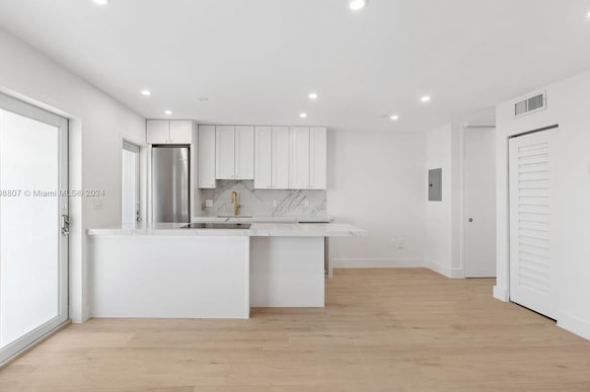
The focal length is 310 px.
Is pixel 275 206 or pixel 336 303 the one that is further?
pixel 275 206

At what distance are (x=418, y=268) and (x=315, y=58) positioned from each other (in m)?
4.24

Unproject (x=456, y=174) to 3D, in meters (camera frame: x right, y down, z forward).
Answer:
(2.50, -0.33, 4.75)

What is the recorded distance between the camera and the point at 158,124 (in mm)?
4691

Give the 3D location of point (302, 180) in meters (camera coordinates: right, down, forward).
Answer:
(0.13, -0.25, 5.11)

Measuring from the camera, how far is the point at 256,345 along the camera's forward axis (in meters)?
2.59

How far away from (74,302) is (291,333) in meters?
2.13

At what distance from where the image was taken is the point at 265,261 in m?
3.44

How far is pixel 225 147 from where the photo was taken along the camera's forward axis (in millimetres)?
5048

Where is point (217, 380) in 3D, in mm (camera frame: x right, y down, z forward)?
(-524, 1248, 2112)

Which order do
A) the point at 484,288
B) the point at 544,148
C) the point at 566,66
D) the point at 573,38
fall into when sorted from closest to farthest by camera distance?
the point at 573,38
the point at 566,66
the point at 544,148
the point at 484,288

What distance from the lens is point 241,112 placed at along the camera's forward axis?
427 centimetres

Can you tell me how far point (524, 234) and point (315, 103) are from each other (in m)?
2.82

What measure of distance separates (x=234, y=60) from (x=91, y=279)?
258 cm

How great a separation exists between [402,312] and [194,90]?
330cm

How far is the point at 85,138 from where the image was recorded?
3.05 meters

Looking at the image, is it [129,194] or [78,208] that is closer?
[78,208]

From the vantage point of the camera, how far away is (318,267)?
3447 millimetres

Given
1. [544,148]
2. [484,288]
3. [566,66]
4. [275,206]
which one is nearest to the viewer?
[566,66]

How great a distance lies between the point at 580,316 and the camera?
9.16 ft

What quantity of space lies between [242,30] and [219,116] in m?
2.52

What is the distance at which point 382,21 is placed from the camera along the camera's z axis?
1.96 m

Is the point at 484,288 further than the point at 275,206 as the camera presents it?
No
